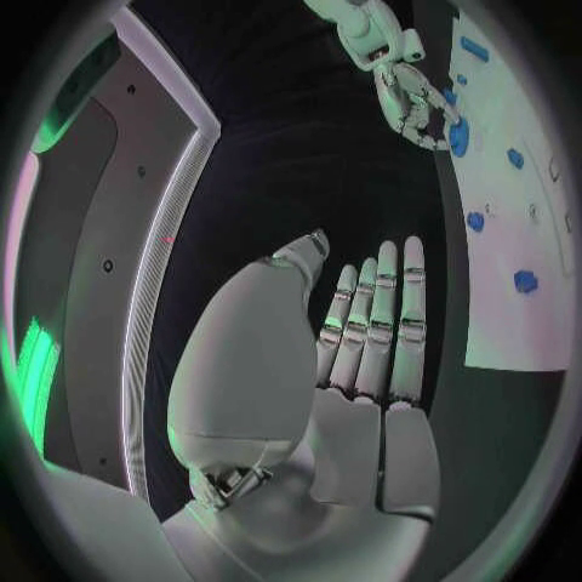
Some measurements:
[request] please estimate depth for point [235, 132]
Measure in cm. Write numbers in words.
[reply] One hundred eighteen centimetres
[request] If I'm looking through this camera, how far away is point [222, 123], in cm? Write numbers in words.
[reply] One hundred forty-four centimetres
[request] Roughly how far is point [157, 212] from point [235, 132] in the actual scene, in cm? Write numbers in words.
[reply] Eighty-nine centimetres
[request] what depth is point [200, 227] at
Measure in cm. Write numbers in words.
[reply] Ninety-four centimetres
[request] Tell me if point [157, 212] is beyond 40 centimetres from the camera. Return a boolean.
[reply] True
